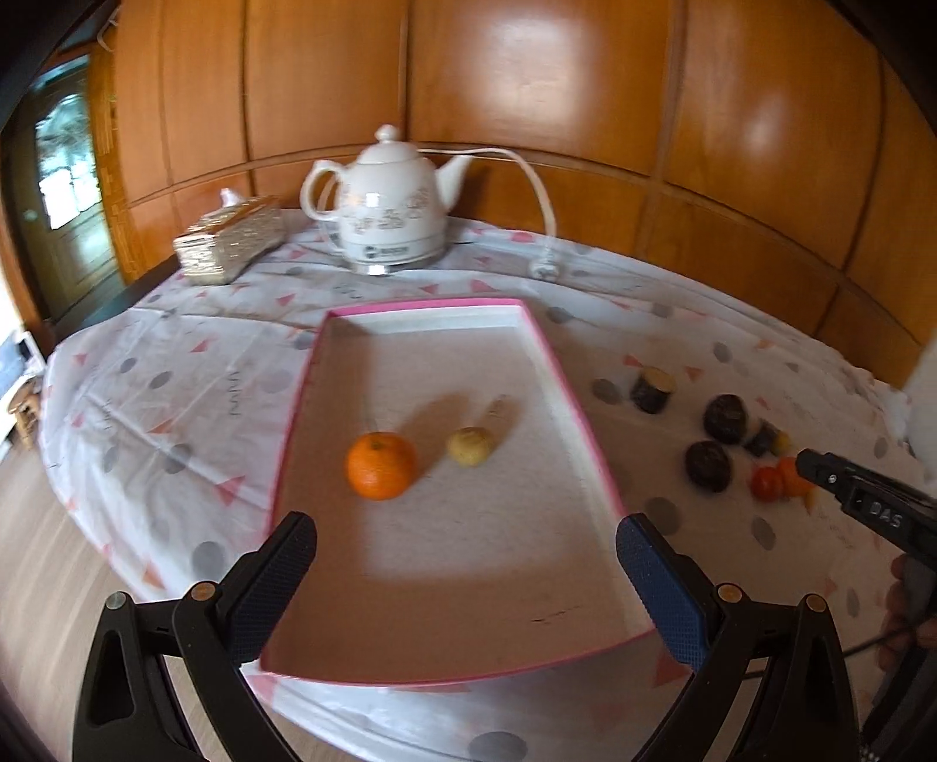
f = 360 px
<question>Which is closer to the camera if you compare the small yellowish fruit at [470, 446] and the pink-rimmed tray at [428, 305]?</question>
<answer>I'd say the small yellowish fruit.</answer>
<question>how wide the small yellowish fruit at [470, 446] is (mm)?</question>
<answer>My estimate is 28 mm.</answer>
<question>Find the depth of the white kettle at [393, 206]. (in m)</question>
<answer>It's about 0.378 m away.</answer>
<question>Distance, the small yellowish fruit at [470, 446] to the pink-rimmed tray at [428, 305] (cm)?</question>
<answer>Approximately 16.3 cm.</answer>
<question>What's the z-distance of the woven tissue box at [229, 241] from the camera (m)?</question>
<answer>Approximately 0.416 m.</answer>
